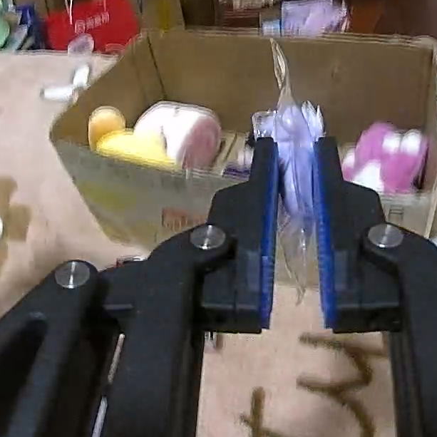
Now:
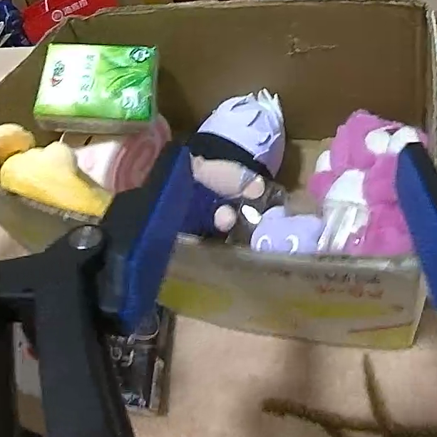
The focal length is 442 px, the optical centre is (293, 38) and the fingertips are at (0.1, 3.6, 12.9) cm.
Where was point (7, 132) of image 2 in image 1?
[103, 115]
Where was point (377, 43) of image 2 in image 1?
[395, 74]
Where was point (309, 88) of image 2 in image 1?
[339, 105]
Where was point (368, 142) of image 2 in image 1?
[384, 146]
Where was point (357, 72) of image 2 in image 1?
[377, 94]
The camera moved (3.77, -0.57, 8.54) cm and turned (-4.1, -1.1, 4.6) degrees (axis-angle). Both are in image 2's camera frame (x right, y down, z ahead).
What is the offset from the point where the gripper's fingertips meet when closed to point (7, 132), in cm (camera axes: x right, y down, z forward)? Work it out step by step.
Match in image 1: (103, 115)
Lens distortion: too large to triangulate
Depth by eye ≈ 19.7 cm
Right of the camera ≈ -15.4 cm
Down from the camera ≈ 5.1 cm
Offset = (right, down, depth) − fingertips = (-15.4, 5.1, 19.7) − (0.1, 3.6, 12.9) = (-15.5, 1.5, 6.8) cm
Between the fingers? no
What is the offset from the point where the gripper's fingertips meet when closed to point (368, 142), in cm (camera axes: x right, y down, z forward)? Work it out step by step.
Match in image 1: (384, 146)
Lens distortion: small
With the camera's turn undone = (384, 146) rotated by (4.1, 1.1, -4.6) degrees = (399, 106)
Shift in y = 106 − 142 = -36 px
Pixels from centre = 106 − 38 = 68 px
Depth = (focal length × move down − pixels from centre × move ahead) ÷ shift = (442 × (-0.57) − 68 × 8.54) ÷ (-36) = (-251.94 − 580.72) ÷ (-36) = -832.66 ÷ (-36) = 23.1 cm
Right of the camera ≈ 4.0 cm
Down from the camera ≈ 5.6 cm
Offset = (right, down, depth) − fingertips = (4.0, 5.6, 23.1) − (0.1, 3.6, 12.9) = (3.9, 2.0, 10.2) cm
Between the fingers? no
